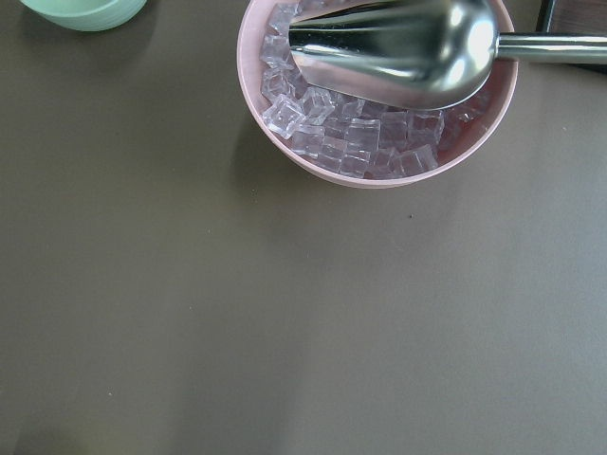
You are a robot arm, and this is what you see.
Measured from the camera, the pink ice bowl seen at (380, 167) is 33.7 centimeters away.
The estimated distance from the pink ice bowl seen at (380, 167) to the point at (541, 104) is 18.4 centimeters.
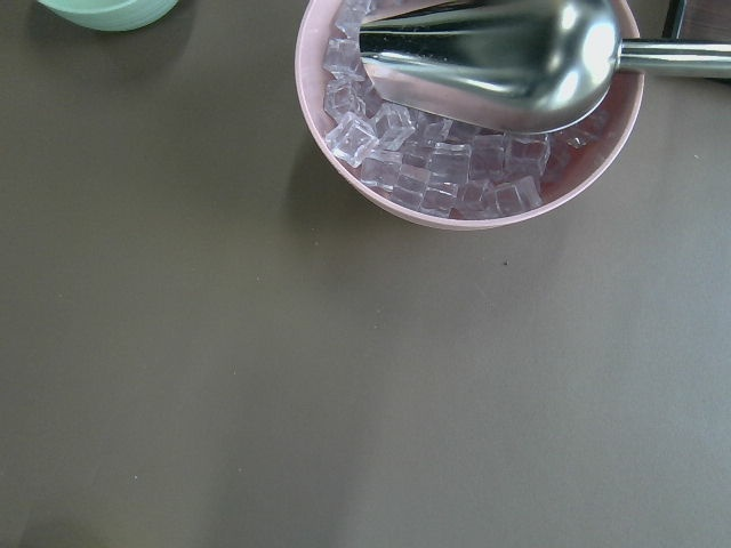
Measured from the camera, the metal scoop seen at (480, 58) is 29.4 centimeters away.
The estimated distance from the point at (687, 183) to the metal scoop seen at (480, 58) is 20.1 centimeters.
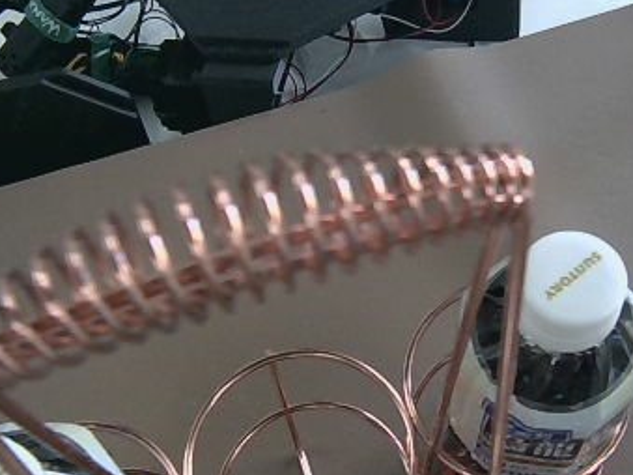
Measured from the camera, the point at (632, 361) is 26.0 centimeters away.
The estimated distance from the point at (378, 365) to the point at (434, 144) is 15.2 centimeters.
